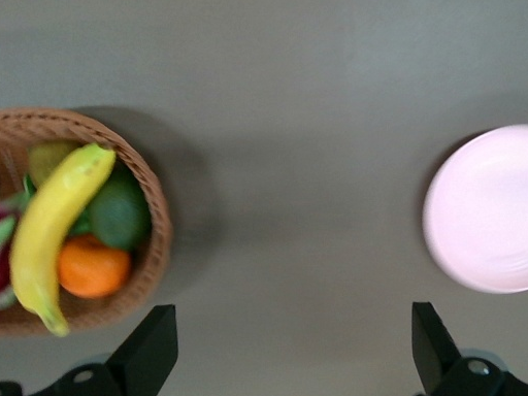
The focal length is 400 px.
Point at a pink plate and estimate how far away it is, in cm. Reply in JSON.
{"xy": [515, 202], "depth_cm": 47.1}
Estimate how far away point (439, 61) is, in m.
0.446
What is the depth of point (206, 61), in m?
0.448
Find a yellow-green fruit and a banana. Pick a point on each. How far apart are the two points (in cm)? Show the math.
Yellow-green fruit: pixel (46, 154), depth ≈ 41.4 cm
Banana: pixel (58, 202), depth ≈ 38.6 cm
Gap in the image plane ≈ 5.7 cm
Depth gap = 41.4 - 38.6 = 2.8 cm
Total distance = √(gap in the image plane² + depth gap²) = √(5.7² + 2.8²) = 6.4 cm
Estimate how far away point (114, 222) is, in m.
0.406
